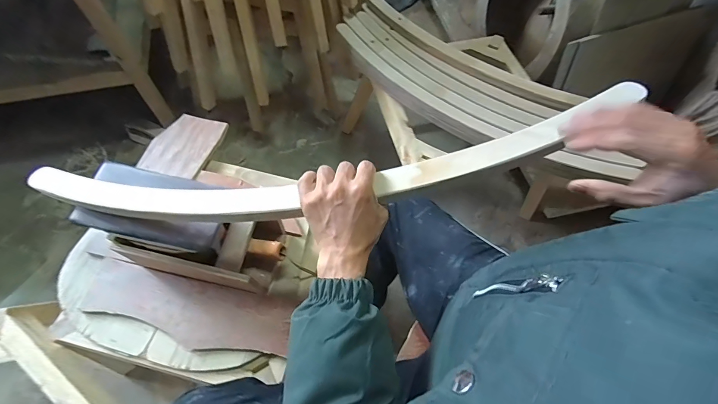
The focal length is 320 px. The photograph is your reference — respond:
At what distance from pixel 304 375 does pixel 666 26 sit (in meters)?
1.49

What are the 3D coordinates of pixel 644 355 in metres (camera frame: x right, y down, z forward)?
(0.113, 0.061, 0.128)

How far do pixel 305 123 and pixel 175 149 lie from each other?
66.4cm

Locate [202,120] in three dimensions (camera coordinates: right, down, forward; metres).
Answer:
(-0.394, -0.204, 0.817)

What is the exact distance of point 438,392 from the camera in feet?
0.62

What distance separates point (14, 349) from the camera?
59.4 centimetres

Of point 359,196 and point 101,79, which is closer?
point 359,196

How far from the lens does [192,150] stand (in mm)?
784

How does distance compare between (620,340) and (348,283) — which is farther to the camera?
(348,283)

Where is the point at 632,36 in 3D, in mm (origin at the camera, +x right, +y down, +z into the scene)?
(851, -517, 1013)

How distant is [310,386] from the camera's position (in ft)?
0.99

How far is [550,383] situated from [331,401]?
0.22m

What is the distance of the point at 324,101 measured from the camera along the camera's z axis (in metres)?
1.34

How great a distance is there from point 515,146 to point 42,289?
4.383 ft

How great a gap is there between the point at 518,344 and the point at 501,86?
2.821ft

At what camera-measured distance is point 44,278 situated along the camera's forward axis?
1.00 meters

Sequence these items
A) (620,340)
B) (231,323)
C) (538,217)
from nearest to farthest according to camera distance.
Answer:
(620,340) < (231,323) < (538,217)

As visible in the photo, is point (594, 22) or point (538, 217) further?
point (538, 217)

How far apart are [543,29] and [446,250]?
44.56 inches

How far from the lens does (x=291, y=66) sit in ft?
4.84

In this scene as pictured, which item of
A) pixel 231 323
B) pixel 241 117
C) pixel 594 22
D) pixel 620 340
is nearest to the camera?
pixel 620 340

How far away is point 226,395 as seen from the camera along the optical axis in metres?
0.47

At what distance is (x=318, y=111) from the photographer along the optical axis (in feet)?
4.45
